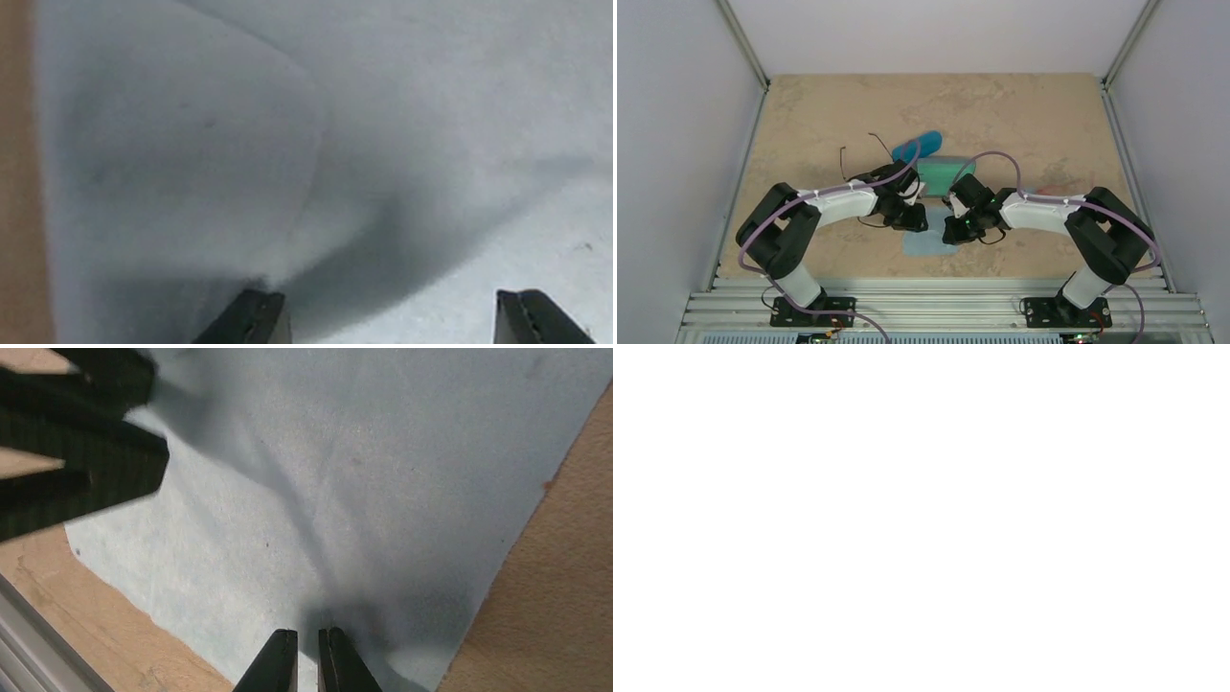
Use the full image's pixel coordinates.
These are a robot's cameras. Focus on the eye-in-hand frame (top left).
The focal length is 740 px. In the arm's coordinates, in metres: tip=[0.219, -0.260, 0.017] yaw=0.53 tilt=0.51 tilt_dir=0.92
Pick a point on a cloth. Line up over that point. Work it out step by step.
Cloth: pixel (418, 27)
Spot straight below the gripper: (365, 298)
Gap right in the picture: about 0.008 m
Gap up in the picture: about 0.037 m
Picture right, in the arm's axes = (cos(yaw), sin(yaw)) = (cos(0.53), sin(0.53)) = (0.863, 0.506)
Picture up, in the arm's axes = (-sin(yaw), cos(yaw)) = (-0.506, 0.863)
Move = gap right * picture right + gap up * picture up = 0.008 * (0.863, 0.506) + 0.037 * (-0.506, 0.863) = (-0.012, 0.036) m
Goal = tip + move = (0.219, -0.260) + (-0.012, 0.036) = (0.207, -0.224) m
Length of the move = sqrt((-0.012)^2 + 0.036^2) = 0.038 m
Lined up to begin with (within 0.02 m)? 0.038 >= 0.02, so no
